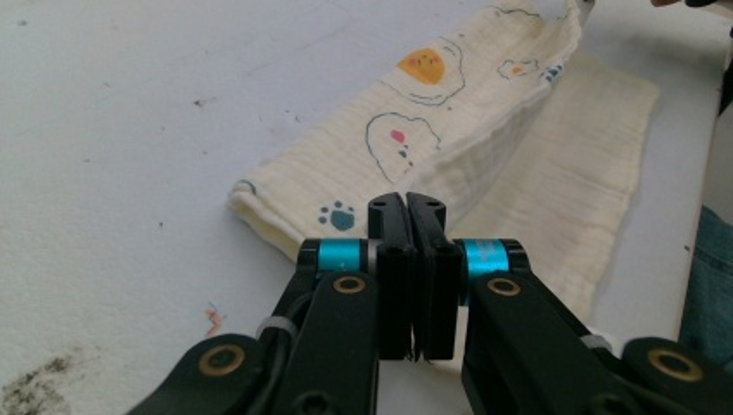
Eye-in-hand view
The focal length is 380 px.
The difference in camera distance, the surface at (332, 99) minus the surface at (38, 236), is 8.1 centimeters.
The difference in camera distance, the surface at (346, 18) minus the surface at (223, 284), is 15.9 centimeters.
Comparing the surface at (196, 139) with the surface at (661, 26), the object at greater depth is the surface at (661, 26).
In camera coordinates, the surface at (235, 149) has a depth of 19.9 centimeters.
The estimated distance from the surface at (235, 149) to the surface at (346, 18) is 17.5 centimeters.
distance from the surface at (661, 26) to the surface at (223, 284) is roughly 46.0 centimeters
